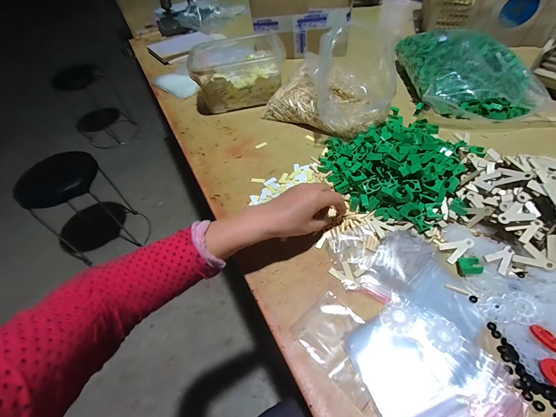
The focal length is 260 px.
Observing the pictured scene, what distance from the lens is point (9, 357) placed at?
189 millimetres

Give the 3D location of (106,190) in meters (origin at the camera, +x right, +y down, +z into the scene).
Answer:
(-0.873, -0.090, 1.336)

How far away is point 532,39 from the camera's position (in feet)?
2.591

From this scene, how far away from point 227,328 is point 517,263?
3.029 feet

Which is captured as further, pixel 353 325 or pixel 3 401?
pixel 353 325

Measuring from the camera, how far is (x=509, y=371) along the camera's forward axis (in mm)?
300

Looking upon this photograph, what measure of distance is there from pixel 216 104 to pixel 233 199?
306mm

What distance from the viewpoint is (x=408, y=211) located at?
1.384 ft

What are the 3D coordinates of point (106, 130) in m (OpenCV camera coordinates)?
(-1.142, -0.517, 1.748)

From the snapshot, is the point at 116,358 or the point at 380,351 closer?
the point at 380,351

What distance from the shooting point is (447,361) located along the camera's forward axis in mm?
305

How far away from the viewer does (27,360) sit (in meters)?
0.195

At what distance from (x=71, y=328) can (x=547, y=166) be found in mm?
617

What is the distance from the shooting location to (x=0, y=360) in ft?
0.605

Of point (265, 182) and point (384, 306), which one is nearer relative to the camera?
point (384, 306)

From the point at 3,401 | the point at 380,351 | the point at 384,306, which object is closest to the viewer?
the point at 3,401

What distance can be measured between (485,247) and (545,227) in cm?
8.1

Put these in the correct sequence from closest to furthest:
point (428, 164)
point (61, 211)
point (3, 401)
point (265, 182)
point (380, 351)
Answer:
point (3, 401) → point (380, 351) → point (428, 164) → point (265, 182) → point (61, 211)

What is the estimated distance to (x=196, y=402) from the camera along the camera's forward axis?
0.906 metres

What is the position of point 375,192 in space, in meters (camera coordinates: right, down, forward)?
(0.165, -0.027, 0.447)

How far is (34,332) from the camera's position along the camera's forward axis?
0.215 meters

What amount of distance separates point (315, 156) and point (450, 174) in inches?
9.88

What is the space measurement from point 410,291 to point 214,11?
1376 mm
